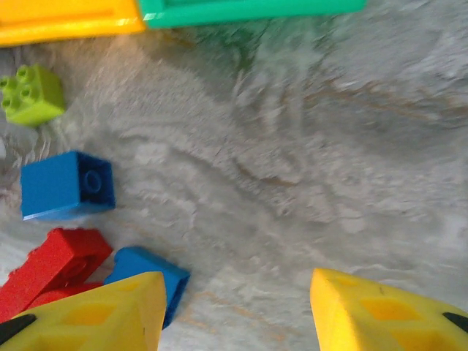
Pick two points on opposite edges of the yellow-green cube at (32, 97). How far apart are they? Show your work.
Actual size ≈ 4.1 cm
Edge pixels: (30, 66), (34, 126)
Apparent size = sqrt((34 - 30)^2 + (126 - 66)^2) = 60 px
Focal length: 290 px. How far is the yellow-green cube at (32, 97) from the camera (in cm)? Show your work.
Depth = focal length * actual size / apparent size = 290 * 4.1 / 60 = 19.8 cm
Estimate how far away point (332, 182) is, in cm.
15.3
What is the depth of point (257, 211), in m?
0.160
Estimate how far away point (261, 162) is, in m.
0.165
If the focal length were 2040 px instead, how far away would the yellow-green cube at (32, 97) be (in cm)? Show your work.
Depth = focal length * actual size / apparent size = 2040 * 4.1 / 60 = 139.4 cm
